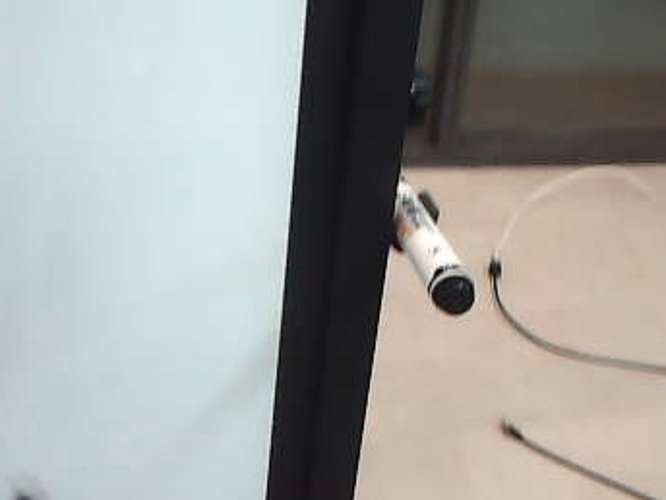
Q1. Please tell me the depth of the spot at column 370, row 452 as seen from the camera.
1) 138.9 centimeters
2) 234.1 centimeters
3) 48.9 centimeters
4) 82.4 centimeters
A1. 1

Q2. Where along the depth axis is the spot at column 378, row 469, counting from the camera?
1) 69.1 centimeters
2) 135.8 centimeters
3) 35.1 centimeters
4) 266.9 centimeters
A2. 2

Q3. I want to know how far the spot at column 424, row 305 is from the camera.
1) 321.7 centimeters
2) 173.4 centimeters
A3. 2

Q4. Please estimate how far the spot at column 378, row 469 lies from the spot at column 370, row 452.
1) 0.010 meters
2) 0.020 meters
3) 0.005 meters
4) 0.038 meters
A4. 4

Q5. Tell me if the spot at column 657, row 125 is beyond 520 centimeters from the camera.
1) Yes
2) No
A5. 2

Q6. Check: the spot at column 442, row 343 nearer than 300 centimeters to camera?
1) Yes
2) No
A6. 1

